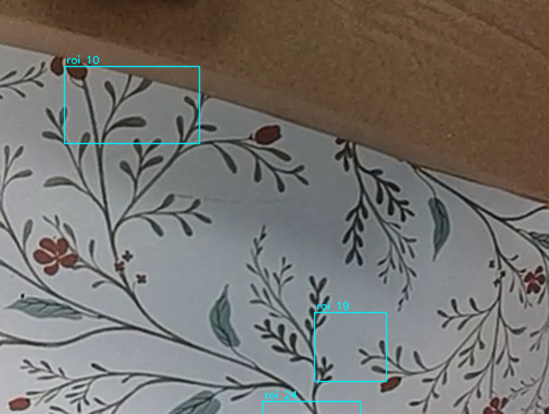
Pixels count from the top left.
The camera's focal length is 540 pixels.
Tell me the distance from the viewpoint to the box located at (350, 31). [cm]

10.7

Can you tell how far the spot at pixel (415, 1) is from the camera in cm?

10.7

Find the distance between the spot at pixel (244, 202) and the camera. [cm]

20.6

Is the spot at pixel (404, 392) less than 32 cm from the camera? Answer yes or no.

Yes.

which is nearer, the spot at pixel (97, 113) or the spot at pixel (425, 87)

spot at pixel (425, 87)

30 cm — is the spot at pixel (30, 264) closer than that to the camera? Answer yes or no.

Yes.

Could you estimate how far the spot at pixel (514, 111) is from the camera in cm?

12.1

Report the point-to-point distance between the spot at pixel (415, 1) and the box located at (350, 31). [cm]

1.6

